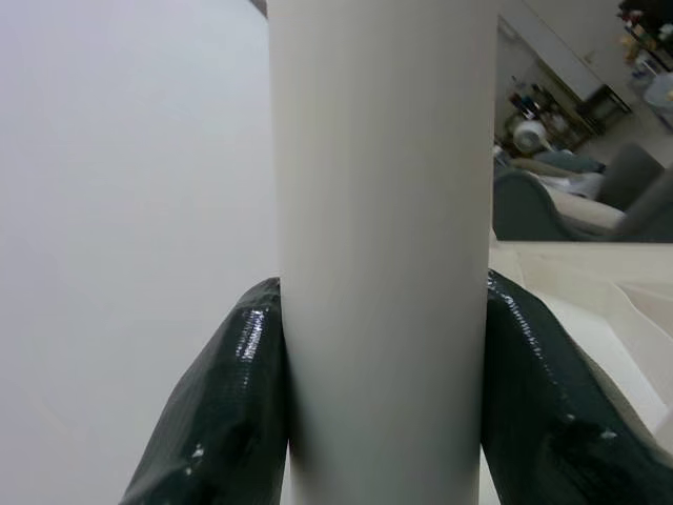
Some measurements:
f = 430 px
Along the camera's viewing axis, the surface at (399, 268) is 6.3 centimetres out.
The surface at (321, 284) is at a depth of 6.7 centimetres.
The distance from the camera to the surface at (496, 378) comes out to 7.0 centimetres.
